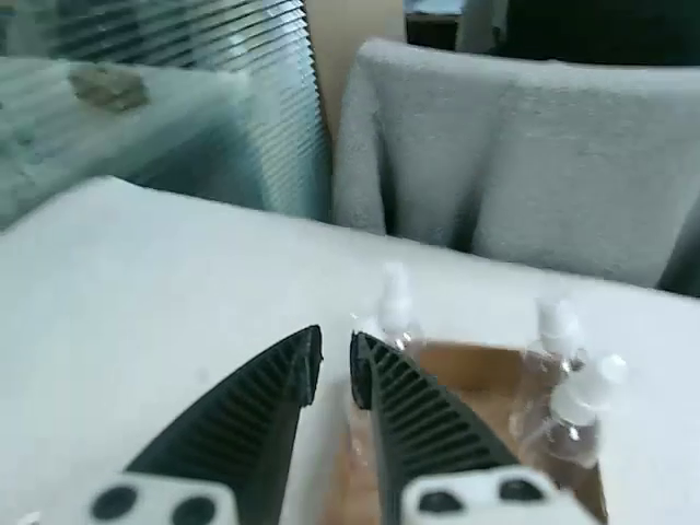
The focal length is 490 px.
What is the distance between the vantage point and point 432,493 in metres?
0.075

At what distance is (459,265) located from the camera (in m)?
0.534

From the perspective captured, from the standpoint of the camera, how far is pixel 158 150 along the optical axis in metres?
0.894

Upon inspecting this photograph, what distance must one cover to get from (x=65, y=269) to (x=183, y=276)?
0.150m

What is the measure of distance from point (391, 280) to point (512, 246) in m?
0.244

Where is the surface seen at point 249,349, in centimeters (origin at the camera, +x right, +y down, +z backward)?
(-10.5, 8.1, -46.2)

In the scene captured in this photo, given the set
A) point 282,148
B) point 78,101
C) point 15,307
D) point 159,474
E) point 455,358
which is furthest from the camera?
point 282,148

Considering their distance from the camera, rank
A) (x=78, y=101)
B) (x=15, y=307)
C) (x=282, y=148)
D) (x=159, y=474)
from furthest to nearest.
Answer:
(x=282, y=148) > (x=78, y=101) > (x=15, y=307) > (x=159, y=474)

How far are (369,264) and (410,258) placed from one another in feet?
0.154

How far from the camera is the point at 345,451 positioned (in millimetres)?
332

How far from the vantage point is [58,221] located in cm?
67.0

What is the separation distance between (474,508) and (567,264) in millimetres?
471

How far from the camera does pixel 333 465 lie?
366 millimetres

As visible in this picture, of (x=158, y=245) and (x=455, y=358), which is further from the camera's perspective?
(x=158, y=245)

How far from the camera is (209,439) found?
0.089 m

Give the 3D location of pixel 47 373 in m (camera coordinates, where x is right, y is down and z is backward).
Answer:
(-0.291, 0.102, -0.458)

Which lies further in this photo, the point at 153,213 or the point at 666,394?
the point at 153,213

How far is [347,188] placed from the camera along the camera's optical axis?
23.95 inches

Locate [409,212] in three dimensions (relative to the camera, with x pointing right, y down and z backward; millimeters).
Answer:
(57, -60, -592)

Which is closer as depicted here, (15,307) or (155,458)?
(155,458)

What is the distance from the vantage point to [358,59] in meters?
0.525

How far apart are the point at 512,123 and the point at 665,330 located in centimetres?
23.0

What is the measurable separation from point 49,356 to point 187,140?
1.866 ft
